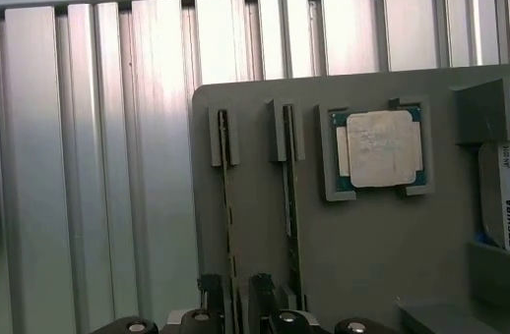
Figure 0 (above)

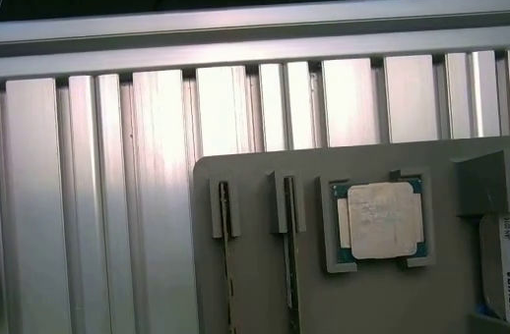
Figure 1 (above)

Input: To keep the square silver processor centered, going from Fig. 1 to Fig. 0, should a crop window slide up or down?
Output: up
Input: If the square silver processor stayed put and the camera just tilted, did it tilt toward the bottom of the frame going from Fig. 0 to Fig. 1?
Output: no
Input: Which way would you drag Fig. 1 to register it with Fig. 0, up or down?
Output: up
